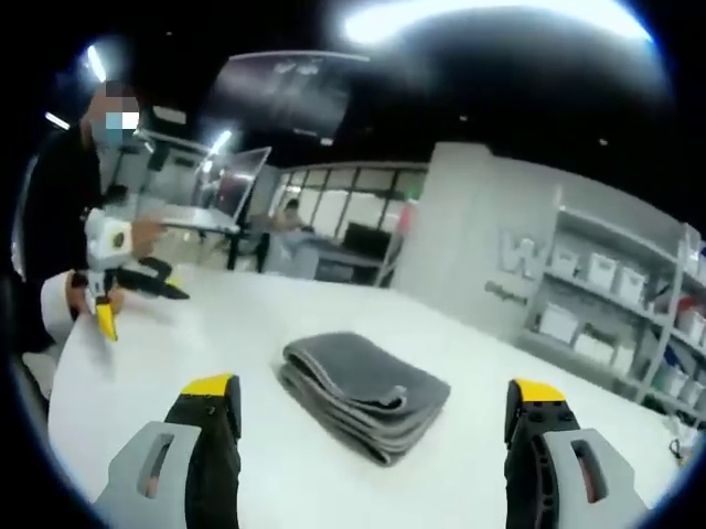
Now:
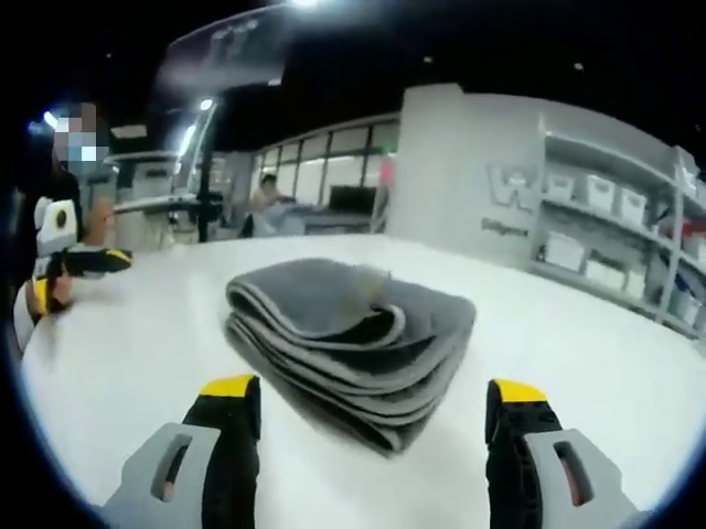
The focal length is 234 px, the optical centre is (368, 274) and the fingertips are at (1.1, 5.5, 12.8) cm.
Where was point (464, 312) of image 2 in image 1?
[444, 390]
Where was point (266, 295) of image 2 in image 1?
[319, 365]
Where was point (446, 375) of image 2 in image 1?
[422, 428]
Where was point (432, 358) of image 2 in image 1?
[417, 418]
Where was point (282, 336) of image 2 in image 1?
[330, 393]
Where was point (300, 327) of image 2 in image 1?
[344, 391]
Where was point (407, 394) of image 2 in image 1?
[399, 435]
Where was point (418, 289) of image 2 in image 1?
[417, 373]
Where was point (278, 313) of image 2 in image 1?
[328, 378]
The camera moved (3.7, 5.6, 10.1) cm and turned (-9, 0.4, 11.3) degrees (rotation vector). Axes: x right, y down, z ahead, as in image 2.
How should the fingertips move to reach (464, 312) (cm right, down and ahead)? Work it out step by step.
Match in image 1: (444, 390)
Lens distortion: too large to triangulate
Depth by eye ≈ 17.9 cm
Right of the camera ≈ 7.9 cm
Down from the camera ≈ 3.1 cm
From the fingertips = (right, down, depth) - fingertips = (7.9, 3.1, 17.9) - (1.1, 5.5, 12.8) = (6.8, -2.4, 5.1) cm
Between the fingers? no
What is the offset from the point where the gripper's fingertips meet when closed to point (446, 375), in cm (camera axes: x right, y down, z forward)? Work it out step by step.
Match in image 1: (422, 428)
Lens distortion: too large to triangulate
Depth by eye ≈ 14.4 cm
Right of the camera ≈ 5.3 cm
Down from the camera ≈ 6.9 cm
From the fingertips = (right, down, depth) - fingertips = (5.3, 6.9, 14.4) - (1.1, 5.5, 12.8) = (4.2, 1.4, 1.6) cm
Between the fingers? no
